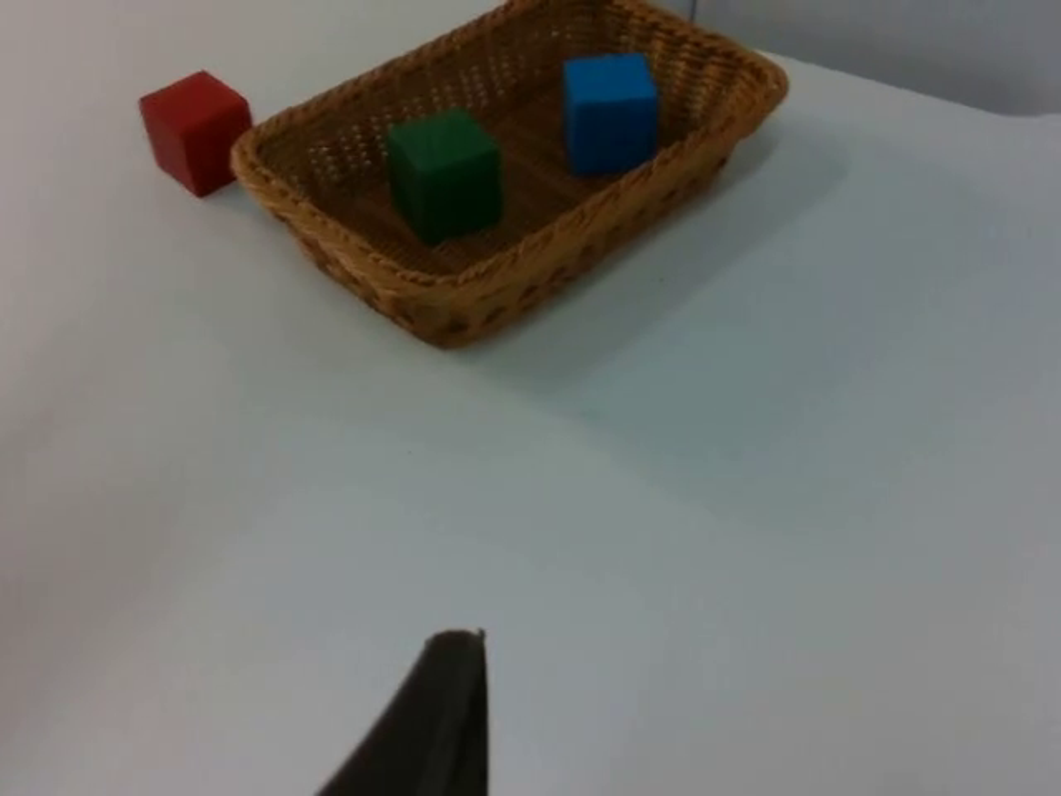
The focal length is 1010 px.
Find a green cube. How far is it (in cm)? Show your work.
Pixel: (443, 161)
Edges: (430, 117), (462, 234)
Apparent size = √((462 - 430)² + (234 - 117)²) = 121 px
Real size ≈ 6.7 cm
Distance from the camera = focal length × real size / apparent size = 1010 × 6.7 / 121 = 55.9 cm
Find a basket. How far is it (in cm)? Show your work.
Pixel: (310, 161)
Edges: (313, 259), (739, 46)
Apparent size = √((739 - 313)² + (259 - 46)²) = 476 px
Real size ≈ 28.8 cm
Distance from the camera = focal length × real size / apparent size = 1010 × 28.8 / 476 = 61.1 cm
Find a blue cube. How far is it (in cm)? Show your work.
Pixel: (609, 90)
Edges: (565, 115), (658, 113)
Apparent size = √((658 - 565)² + (115 - 113)²) = 93 px
Real size ≈ 5.5 cm
Distance from the camera = focal length × real size / apparent size = 1010 × 5.5 / 93 = 59.7 cm
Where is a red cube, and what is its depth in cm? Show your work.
Pixel: (196, 116)
Edges: (155, 155), (248, 112)
Apparent size = √((248 - 155)² + (155 - 112)²) = 102 px
Real size ≈ 6.7 cm
Distance from the camera = focal length × real size / apparent size = 1010 × 6.7 / 102 = 66.3 cm
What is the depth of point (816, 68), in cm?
72.6
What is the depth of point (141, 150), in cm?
67.2
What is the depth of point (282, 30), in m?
0.772
